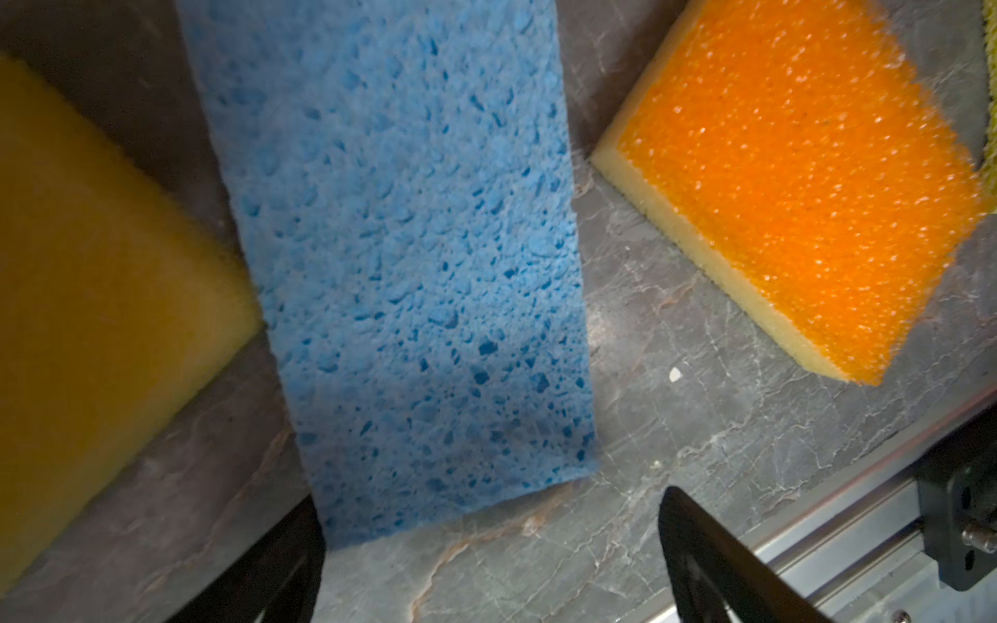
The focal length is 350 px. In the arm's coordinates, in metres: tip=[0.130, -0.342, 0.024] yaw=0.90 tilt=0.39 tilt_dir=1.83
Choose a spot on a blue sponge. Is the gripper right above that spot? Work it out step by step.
Blue sponge: pixel (389, 124)
Going straight down, the gripper lands at: (494, 504)
Gap right in the picture ≈ -0.022 m
Gap up in the picture ≈ 0.089 m
Picture right, in the arm's axes = (cos(yaw), sin(yaw)) = (cos(0.90), sin(0.90)) = (0.622, 0.783)
Picture up, in the arm's axes = (-sin(yaw), cos(yaw)) = (-0.783, 0.622)
Move = gap right × picture right + gap up × picture up = -0.022 × (0.622, 0.783) + 0.089 × (-0.783, 0.622) = (-0.083, 0.038) m
Target = tip + move = (0.130, -0.342) + (-0.083, 0.038) = (0.047, -0.304) m
Distance to move = √((-0.083)² + 0.038²) = 0.091 m
Lined up (within 0.02 m)? 0.091 ≥ 0.02, so no
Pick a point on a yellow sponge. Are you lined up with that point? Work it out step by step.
Yellow sponge: pixel (130, 312)
Going straight down, the gripper lands at: (494, 504)
Gap right in the picture ≈ -0.067 m
Gap up in the picture ≈ 0.055 m
Picture right, in the arm's axes = (cos(yaw), sin(yaw)) = (cos(0.90), sin(0.90)) = (0.622, 0.783)
Picture up, in the arm's axes = (-sin(yaw), cos(yaw)) = (-0.783, 0.622)
Move = gap right × picture right + gap up × picture up = -0.067 × (0.622, 0.783) + 0.055 × (-0.783, 0.622) = (-0.085, -0.018) m
Target = tip + move = (0.130, -0.342) + (-0.085, -0.018) = (0.045, -0.360) m
Distance to move = √((-0.085)² + (-0.018)²) = 0.087 m
Lined up (within 0.02 m)? 0.087 ≥ 0.02, so no
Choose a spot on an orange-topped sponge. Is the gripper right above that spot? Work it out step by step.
Orange-topped sponge: pixel (780, 146)
Going straight down, the gripper lands at: (494, 504)
Gap right in the picture ≈ 0.075 m
Gap up in the picture ≈ 0.089 m
Picture right, in the arm's axes = (cos(yaw), sin(yaw)) = (cos(0.90), sin(0.90)) = (0.622, 0.783)
Picture up, in the arm's axes = (-sin(yaw), cos(yaw)) = (-0.783, 0.622)
Move = gap right × picture right + gap up × picture up = 0.075 × (0.622, 0.783) + 0.089 × (-0.783, 0.622) = (-0.023, 0.114) m
Target = tip + move = (0.130, -0.342) + (-0.023, 0.114) = (0.107, -0.228) m
Distance to move = √((-0.023)² + 0.114²) = 0.116 m
Lined up (within 0.02 m)? 0.116 ≥ 0.02, so no
